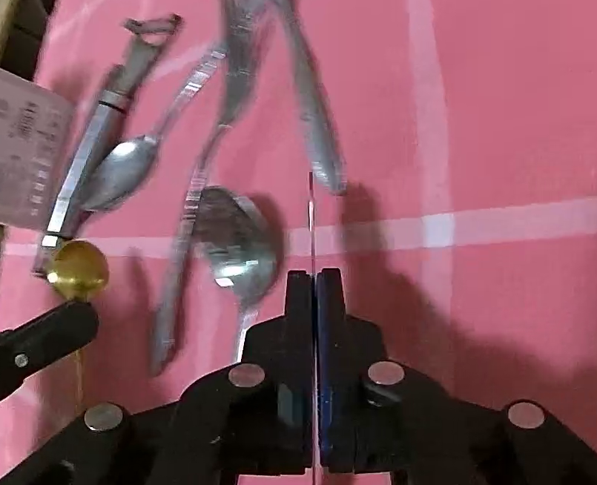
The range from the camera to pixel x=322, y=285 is 11.1cm.
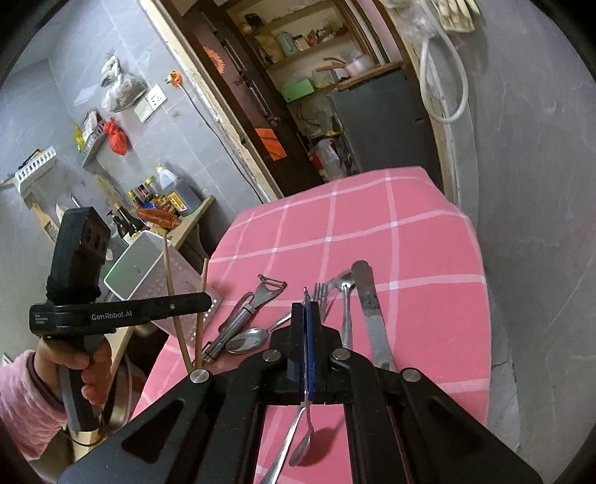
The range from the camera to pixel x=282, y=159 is 154.8cm.
